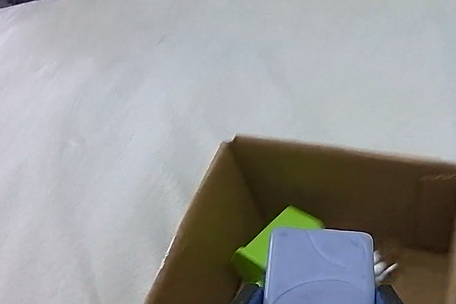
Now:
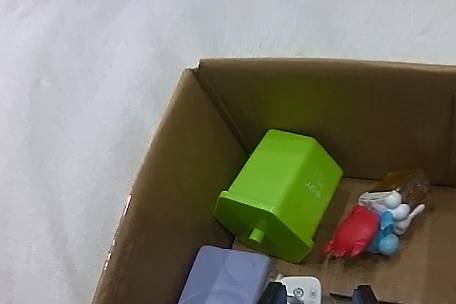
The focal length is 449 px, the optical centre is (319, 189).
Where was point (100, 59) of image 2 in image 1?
[123, 128]
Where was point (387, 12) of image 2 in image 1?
[369, 107]
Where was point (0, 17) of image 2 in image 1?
[25, 73]
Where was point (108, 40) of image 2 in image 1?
[130, 112]
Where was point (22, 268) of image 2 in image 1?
[48, 301]
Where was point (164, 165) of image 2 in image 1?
[193, 224]
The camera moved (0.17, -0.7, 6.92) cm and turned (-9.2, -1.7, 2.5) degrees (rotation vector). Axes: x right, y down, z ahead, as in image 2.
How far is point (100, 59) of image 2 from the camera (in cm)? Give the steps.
In image 1: (123, 128)
Lens distortion: too large to triangulate
Depth by eye ≈ 37.8 cm
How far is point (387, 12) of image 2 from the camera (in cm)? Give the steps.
In image 1: (369, 107)
Lens distortion: too large to triangulate
Depth by eye ≈ 33.6 cm
